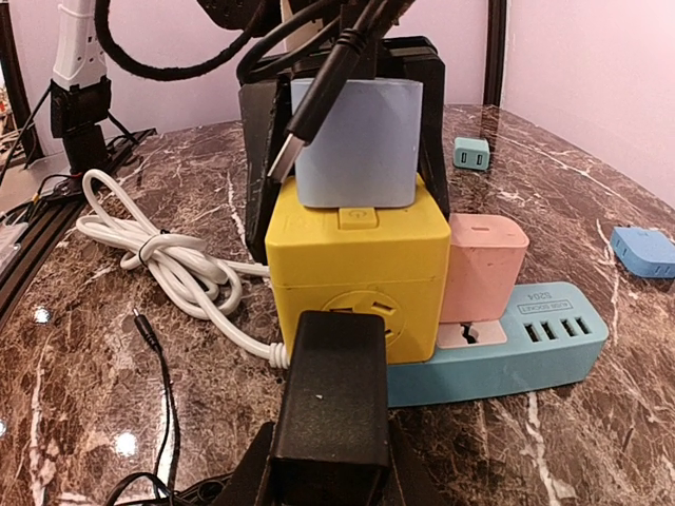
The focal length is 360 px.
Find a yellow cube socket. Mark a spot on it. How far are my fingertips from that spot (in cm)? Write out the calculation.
Where the fingertips would meet: pixel (329, 437), depth ≈ 9.4 cm
Yellow cube socket: pixel (350, 260), depth ≈ 10.6 cm
Ahead = object depth − fingertip depth = 10.6 − 9.4 = 1.2 cm
Right of the fingertips ≈ 0.6 cm
Down from the fingertips ≈ -5.0 cm
Straight-line distance = √(ahead² + right² + down²) = √(1.2² + 0.6² + (-5.0)²) = 5.2 cm
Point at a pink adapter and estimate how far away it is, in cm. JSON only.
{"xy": [488, 248], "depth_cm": 13.4}
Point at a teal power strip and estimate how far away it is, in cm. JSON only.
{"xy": [556, 332], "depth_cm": 14.5}
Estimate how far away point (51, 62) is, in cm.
50.5
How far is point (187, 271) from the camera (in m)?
0.221
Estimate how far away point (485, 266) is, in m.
0.139
